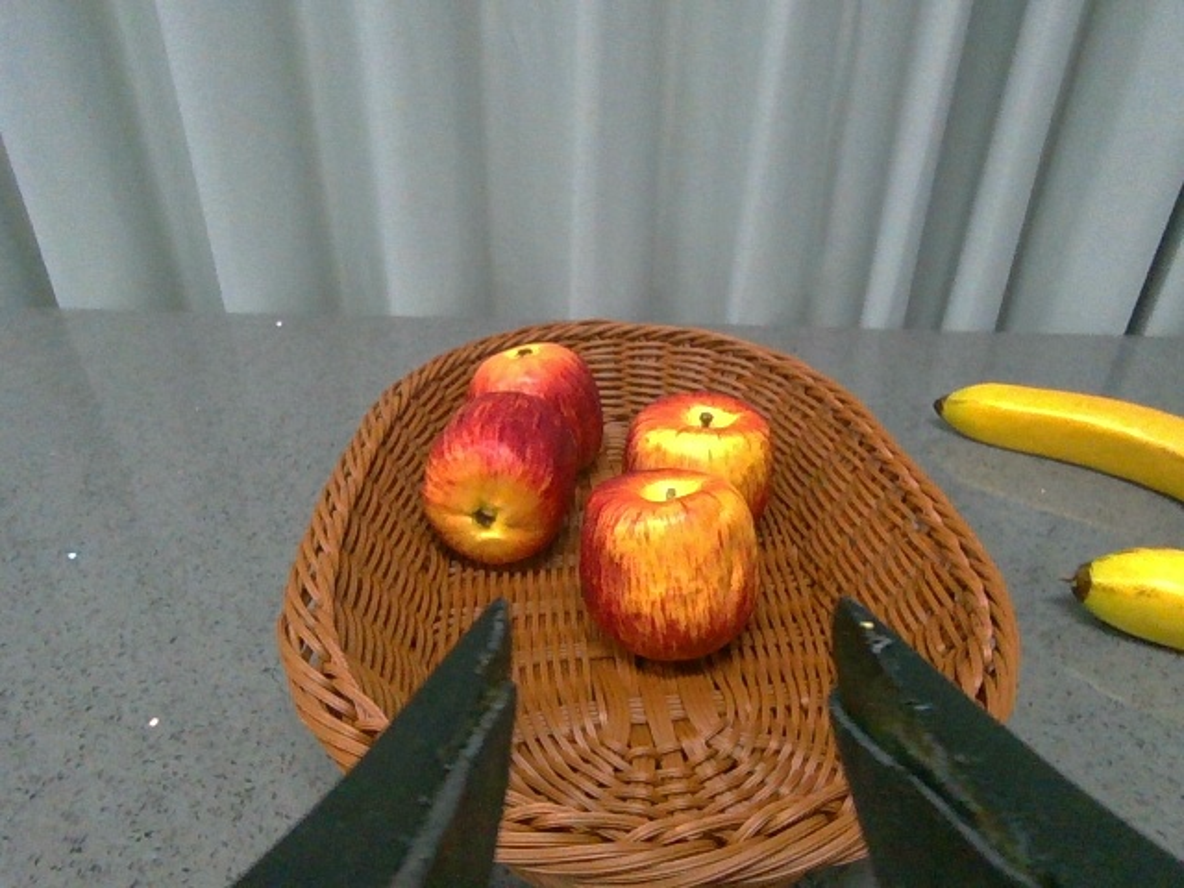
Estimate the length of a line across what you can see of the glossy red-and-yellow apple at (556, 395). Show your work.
Physical size ~ 6.7 cm
Opposite edges: (495, 355), (603, 426)
Size in the image = sqrt((603 - 495)**2 + (426 - 355)**2) = 129 px
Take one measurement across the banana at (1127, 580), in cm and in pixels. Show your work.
Physical size ~ 3.4 cm
Opposite edges: (1127, 550), (1127, 631)
Size in the image = 631 - 550 = 81 px
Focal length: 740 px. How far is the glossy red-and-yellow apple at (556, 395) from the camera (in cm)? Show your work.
Distance from the camera = focal length * physical size / size in the image = 740 * 6.7 / 129 = 38.4 cm
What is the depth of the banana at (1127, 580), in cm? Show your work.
Distance from the camera = focal length * physical size / size in the image = 740 * 3.4 / 81 = 31.1 cm
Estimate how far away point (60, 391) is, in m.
0.514
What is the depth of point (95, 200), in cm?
62.8
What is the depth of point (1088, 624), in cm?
32.3
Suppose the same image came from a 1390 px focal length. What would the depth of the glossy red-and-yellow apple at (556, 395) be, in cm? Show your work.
Distance from the camera = focal length * physical size / size in the image = 1390 * 6.7 / 129 = 72.2 cm
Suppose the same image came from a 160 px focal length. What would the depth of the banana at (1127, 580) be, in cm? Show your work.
Distance from the camera = focal length * physical size / size in the image = 160 * 3.4 / 81 = 6.7 cm
